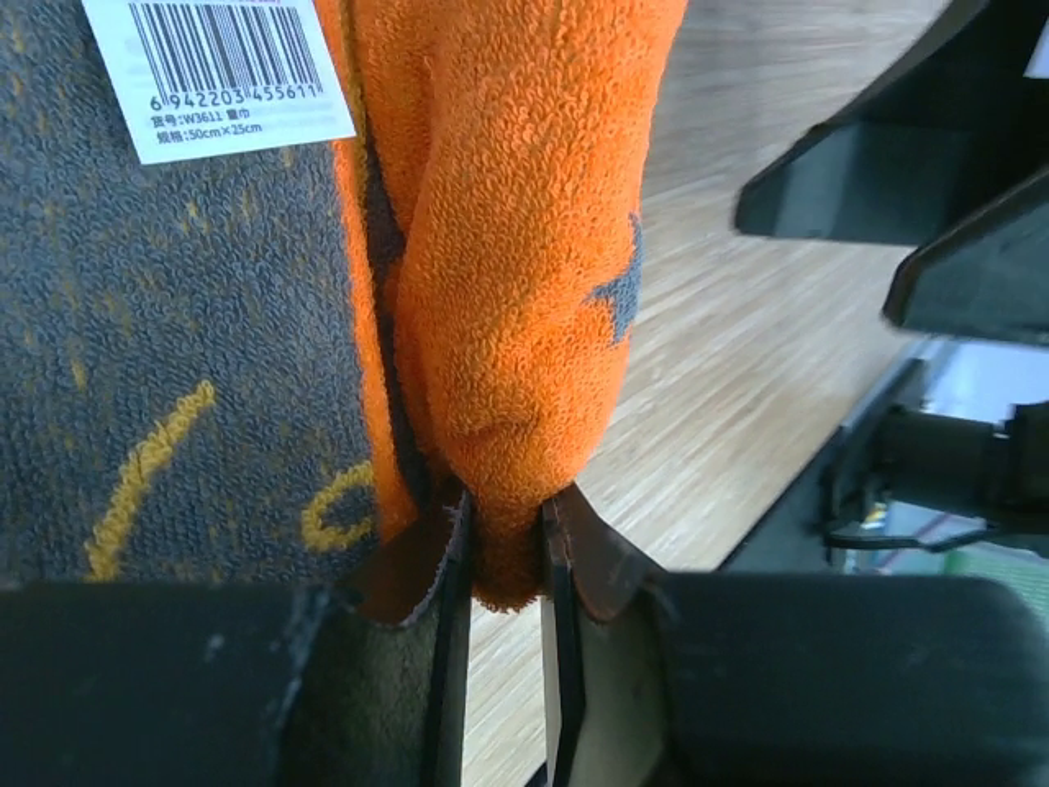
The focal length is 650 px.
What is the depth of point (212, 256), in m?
0.107
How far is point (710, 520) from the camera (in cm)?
27.7
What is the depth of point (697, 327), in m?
0.243
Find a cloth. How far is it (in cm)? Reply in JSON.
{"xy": [259, 345], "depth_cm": 11.5}
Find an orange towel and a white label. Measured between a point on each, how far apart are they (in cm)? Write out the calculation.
Orange towel: at (504, 113), depth ≈ 11.1 cm
White label: at (217, 77), depth ≈ 10.3 cm
Gap across the image ≈ 4.6 cm
Depth gap = 11.1 - 10.3 = 0.8 cm
Distance = √(gap across the image² + depth gap²) = √(4.6² + 0.8²) = 4.7 cm
